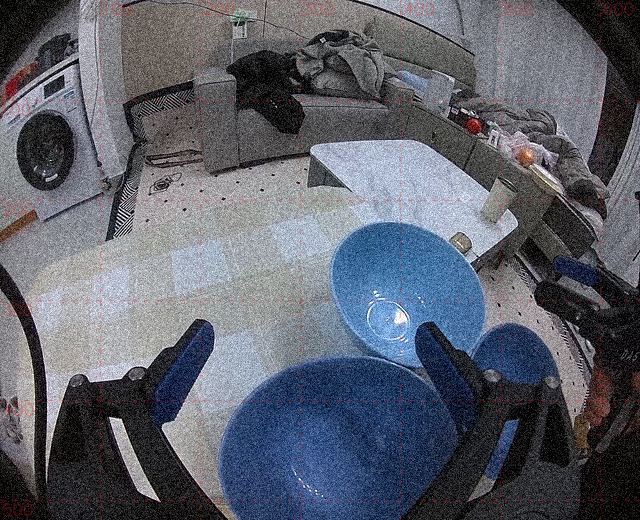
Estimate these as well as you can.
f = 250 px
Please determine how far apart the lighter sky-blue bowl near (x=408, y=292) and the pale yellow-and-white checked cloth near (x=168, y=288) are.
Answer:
37.0 cm
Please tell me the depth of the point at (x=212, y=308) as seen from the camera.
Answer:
32.6 cm
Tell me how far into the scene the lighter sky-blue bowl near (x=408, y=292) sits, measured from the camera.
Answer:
34.5 cm
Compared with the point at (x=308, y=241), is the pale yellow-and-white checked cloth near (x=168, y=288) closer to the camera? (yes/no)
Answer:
Yes
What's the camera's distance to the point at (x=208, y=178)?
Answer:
155.9 cm
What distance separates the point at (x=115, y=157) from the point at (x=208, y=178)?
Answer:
81.3 cm
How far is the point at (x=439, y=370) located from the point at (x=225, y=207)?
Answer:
47.6 cm
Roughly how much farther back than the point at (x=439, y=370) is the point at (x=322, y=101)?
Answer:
152.3 cm
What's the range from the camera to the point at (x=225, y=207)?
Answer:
47.7 cm
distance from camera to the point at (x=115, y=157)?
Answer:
127.5 cm
